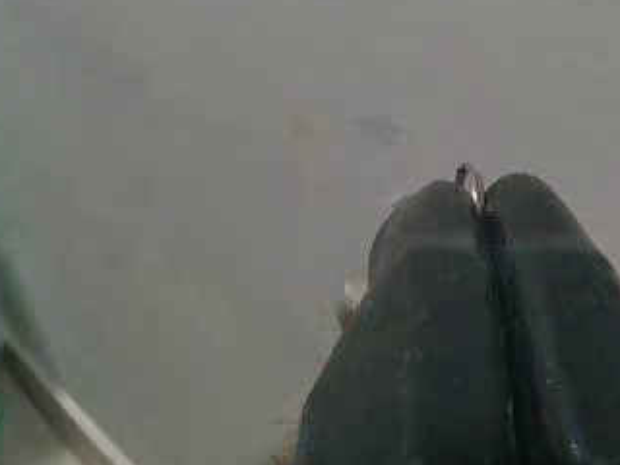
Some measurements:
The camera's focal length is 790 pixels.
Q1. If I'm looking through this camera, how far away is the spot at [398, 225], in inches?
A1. 3.3 inches

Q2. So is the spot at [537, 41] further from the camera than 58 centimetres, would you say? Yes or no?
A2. no

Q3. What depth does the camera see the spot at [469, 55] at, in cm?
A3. 35.6 centimetres

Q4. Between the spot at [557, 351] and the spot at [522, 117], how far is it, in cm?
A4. 29.9 centimetres

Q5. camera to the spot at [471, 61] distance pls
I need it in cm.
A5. 35.7 centimetres

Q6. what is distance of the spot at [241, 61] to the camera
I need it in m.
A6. 0.504 metres

